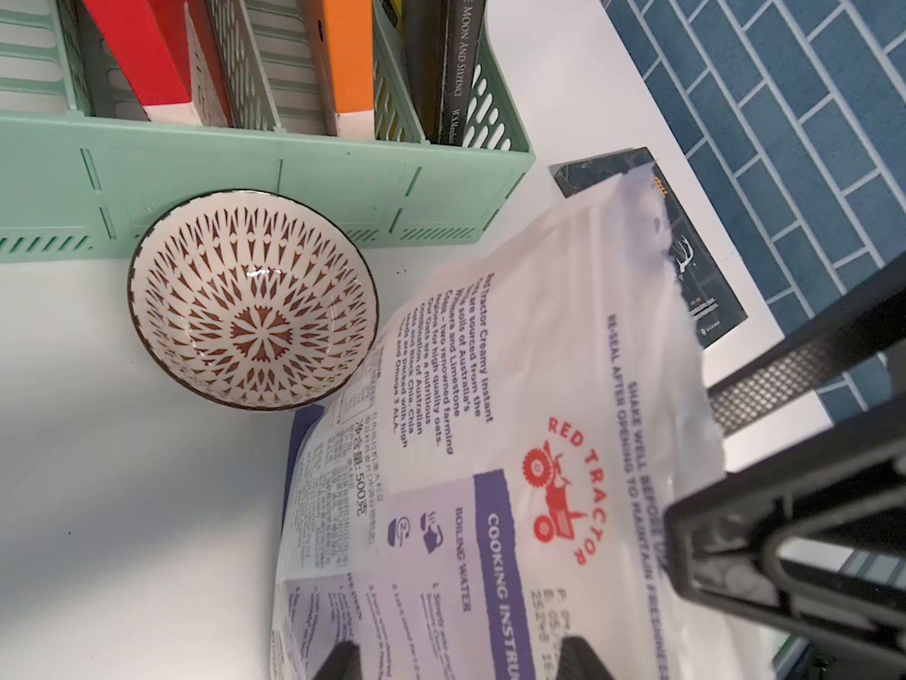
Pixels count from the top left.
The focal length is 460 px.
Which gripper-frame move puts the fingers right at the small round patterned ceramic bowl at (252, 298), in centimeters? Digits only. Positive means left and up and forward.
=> (12.2, 0.7, 20.1)
